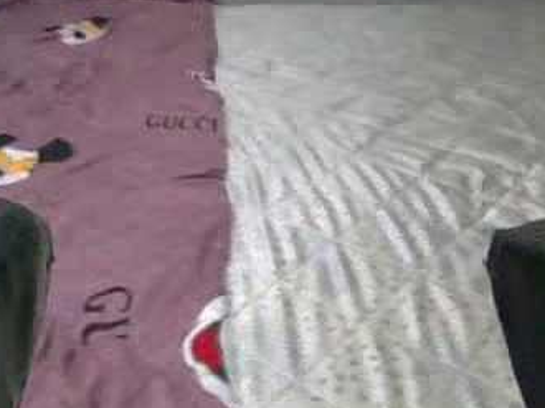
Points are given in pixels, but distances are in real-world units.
Distance of point x=428, y=56 relative to point x=270, y=393? A rough figure will do. Don't use digits. Eighty-six centimetres
Point x=270, y=393 is how far from the camera? A rough figure will do. Don't use digits. Fifty-four centimetres
Which is nearer to the camera, would you say: point x=370, y=172 or point x=377, y=309? Point x=377, y=309
Which has the lower depth value, point x=118, y=10 or point x=28, y=55? Point x=28, y=55
checking depth order, point x=428, y=56 or point x=52, y=367 nearer the camera? Point x=52, y=367
